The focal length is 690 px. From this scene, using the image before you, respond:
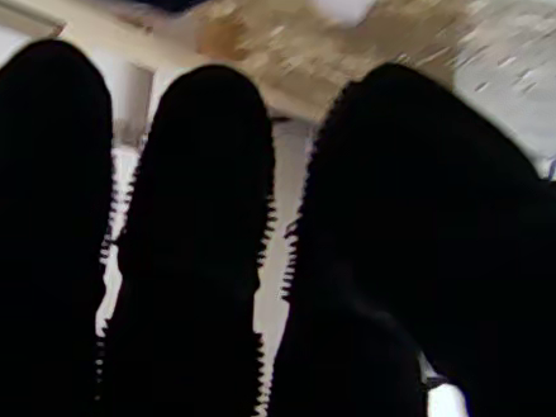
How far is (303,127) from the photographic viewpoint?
0.713m

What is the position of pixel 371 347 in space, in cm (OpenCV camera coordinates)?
(1.3, 2.0, 10.3)

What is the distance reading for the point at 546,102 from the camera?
1.921ft

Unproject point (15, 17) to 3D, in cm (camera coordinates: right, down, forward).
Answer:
(-17.0, -12.5, 44.0)

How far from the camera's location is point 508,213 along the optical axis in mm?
73

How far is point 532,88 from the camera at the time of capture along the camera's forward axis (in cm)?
55.3

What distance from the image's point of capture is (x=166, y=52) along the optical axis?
1.709 ft

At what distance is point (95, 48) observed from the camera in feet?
1.725

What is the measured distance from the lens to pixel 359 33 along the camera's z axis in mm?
447

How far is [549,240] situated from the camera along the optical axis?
69mm

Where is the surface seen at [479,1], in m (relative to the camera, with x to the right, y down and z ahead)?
(0.098, -0.103, 0.397)

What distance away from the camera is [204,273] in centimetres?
9.6
